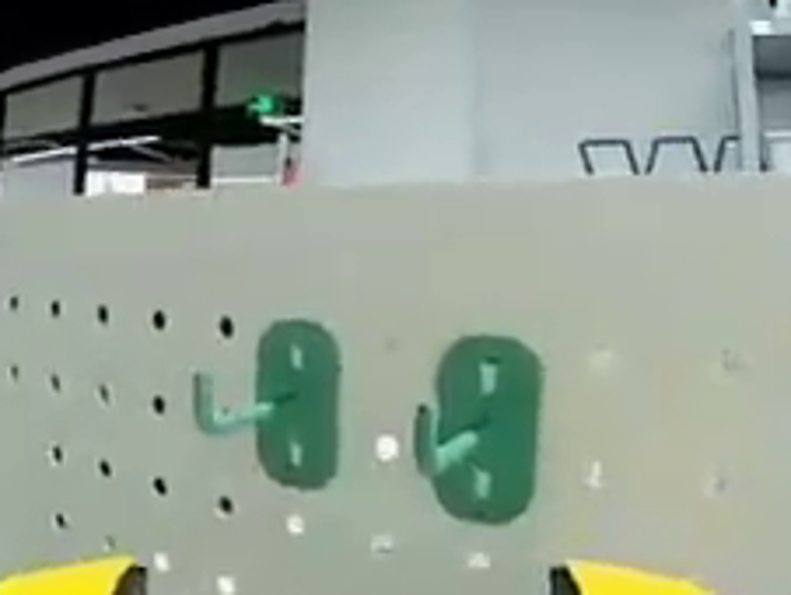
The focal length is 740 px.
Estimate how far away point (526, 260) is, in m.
0.162
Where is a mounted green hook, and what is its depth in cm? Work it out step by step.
Position in the image: (285, 414)
Opposite edges: (264, 469), (269, 325)
Span in the image = sqrt((269 - 264)**2 + (469 - 325)**2) = 144 px
True span ~ 4.0 cm
Depth = focal length * true span / span in the image = 740 * 4.0 / 144 = 20.6 cm
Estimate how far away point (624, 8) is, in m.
2.544
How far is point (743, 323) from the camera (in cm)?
13.6
